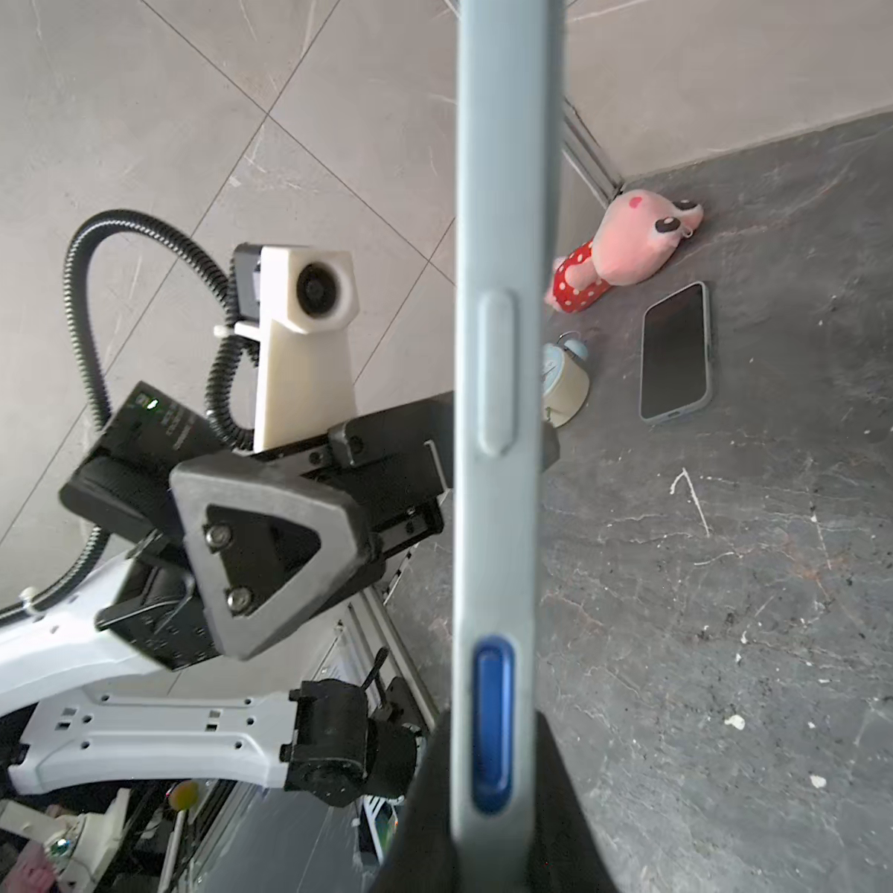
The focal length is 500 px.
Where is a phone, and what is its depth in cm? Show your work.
Position in the image: (679, 318)
Edge pixels: (641, 351), (711, 351)
Size in pixels = 711 − 641 = 70 px
Actual size ≈ 7.5 cm
Distance from the camera = focal length × actual size ÷ size in pixels = 500 × 7.5 ÷ 70 = 53.6 cm
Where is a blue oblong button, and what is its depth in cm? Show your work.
Position in the image: (495, 653)
Edge pixels: (491, 814), (494, 637)
Size in pixels = √((494 − 491)² + (814 − 637)²) = 177 px
Actual size ≈ 2.1 cm
Distance from the camera = focal length × actual size ÷ size in pixels = 500 × 2.1 ÷ 177 = 5.9 cm
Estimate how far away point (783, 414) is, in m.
0.405
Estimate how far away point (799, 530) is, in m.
0.356
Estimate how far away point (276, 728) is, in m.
0.434
